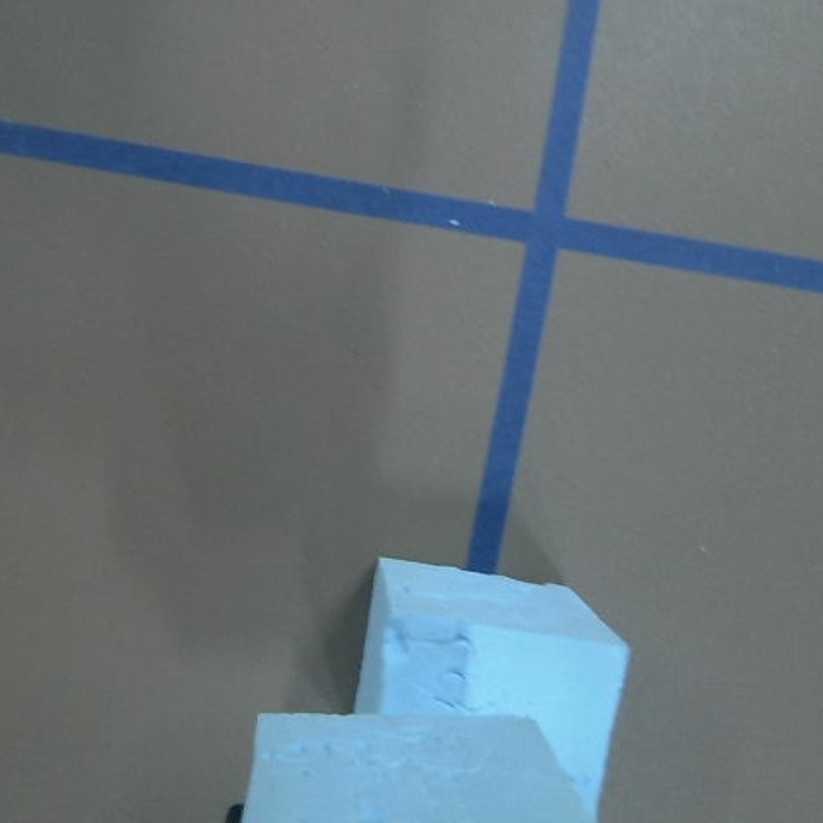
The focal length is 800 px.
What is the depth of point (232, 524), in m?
0.253
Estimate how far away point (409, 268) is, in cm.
24.9
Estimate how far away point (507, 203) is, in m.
0.248
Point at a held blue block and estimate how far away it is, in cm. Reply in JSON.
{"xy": [399, 774], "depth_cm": 13.9}
